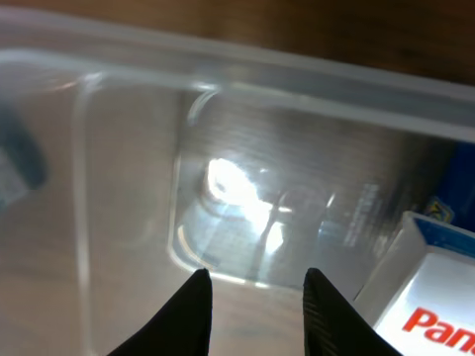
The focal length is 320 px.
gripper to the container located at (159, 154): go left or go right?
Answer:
left
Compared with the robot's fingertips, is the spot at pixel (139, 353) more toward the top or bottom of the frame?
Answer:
bottom
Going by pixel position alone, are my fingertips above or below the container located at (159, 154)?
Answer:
below
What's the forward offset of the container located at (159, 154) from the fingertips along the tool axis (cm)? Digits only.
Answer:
7.1
